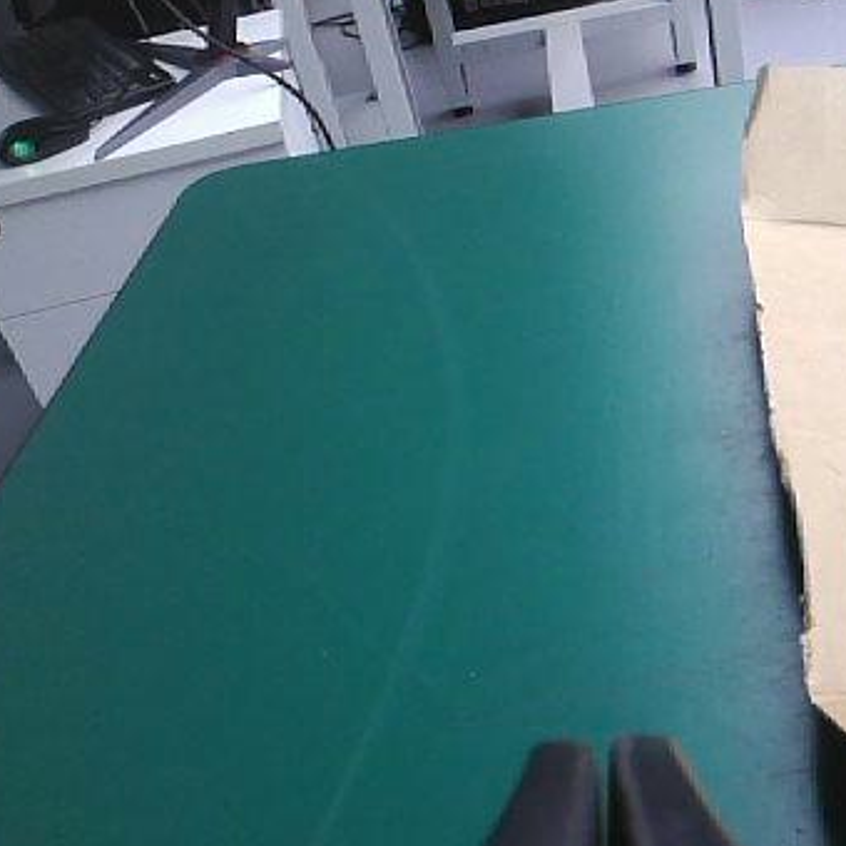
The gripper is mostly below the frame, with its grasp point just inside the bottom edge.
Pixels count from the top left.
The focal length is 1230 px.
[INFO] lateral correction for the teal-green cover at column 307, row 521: left
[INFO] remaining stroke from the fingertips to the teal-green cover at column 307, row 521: 33.0 centimetres
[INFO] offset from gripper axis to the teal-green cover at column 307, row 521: 10.6 centimetres left, 9.7 centimetres down
